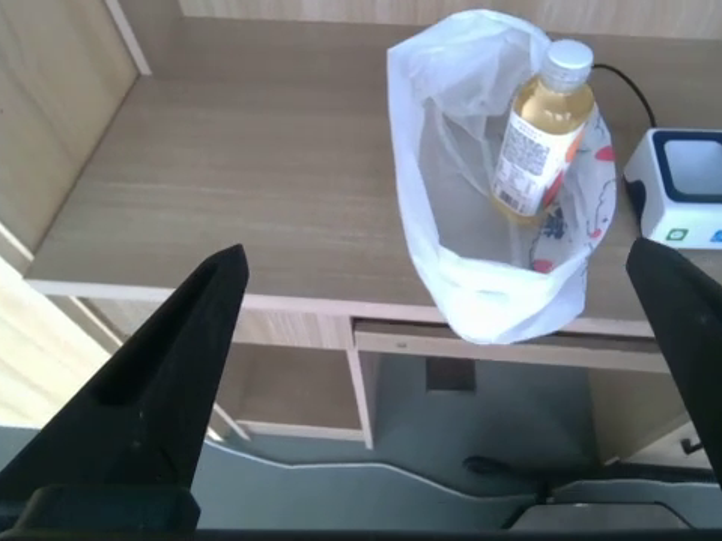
(1) What distance is the drink bottle from the camera at?
Solution: Looks like 42.7 cm.
(2) Locate the bag with one point.
Solution: [488, 226]
